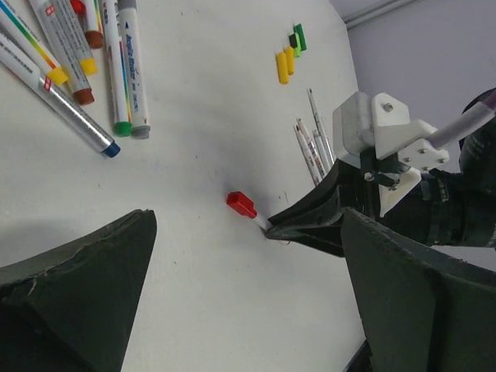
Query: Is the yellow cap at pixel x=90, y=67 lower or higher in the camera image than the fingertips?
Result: The yellow cap at pixel x=90, y=67 is higher in the camera image.
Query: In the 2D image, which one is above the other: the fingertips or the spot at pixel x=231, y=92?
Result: In the 2D image, the spot at pixel x=231, y=92 is above the fingertips.
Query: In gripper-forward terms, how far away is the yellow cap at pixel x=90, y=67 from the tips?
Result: About 9.0 centimeters.
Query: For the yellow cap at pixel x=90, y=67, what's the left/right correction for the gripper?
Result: 9.5 centimeters left, approximately.
